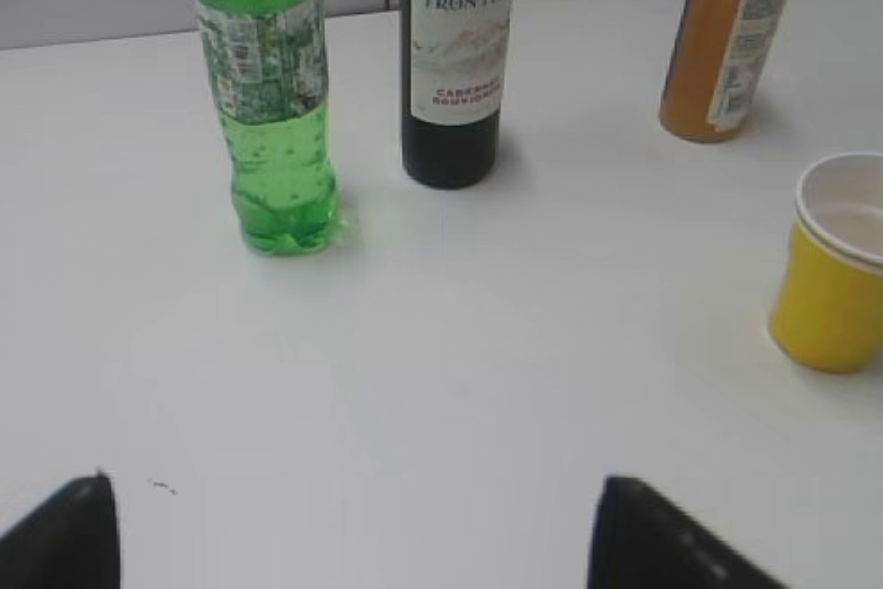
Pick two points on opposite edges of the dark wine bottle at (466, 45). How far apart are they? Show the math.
Real span ≈ 5.6 cm
Edge pixels: (402, 45), (507, 45)
Span in pixels = 507 - 402 = 105 px
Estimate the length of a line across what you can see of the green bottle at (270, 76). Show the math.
Real span ≈ 5.6 cm
Edge pixels: (210, 81), (325, 73)
Span in pixels = √((325 - 210)² + (81 - 73)²) = 115 px
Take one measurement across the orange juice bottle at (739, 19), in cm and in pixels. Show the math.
Real span ≈ 5.1 cm
Edge pixels: (685, 1), (774, 31)
Span in pixels = √((774 - 685)² + (31 - 1)²) = 94 px
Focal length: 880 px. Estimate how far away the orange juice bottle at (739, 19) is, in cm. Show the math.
Depth = focal length × real span / span in pixels = 880 × 5.1 / 94 = 47.7 cm
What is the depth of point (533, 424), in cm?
42.4
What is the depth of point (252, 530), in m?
0.391
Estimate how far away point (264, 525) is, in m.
0.393
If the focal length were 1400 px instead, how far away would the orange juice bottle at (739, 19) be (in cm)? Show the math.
Depth = focal length × real span / span in pixels = 1400 × 5.1 / 94 = 76.0 cm
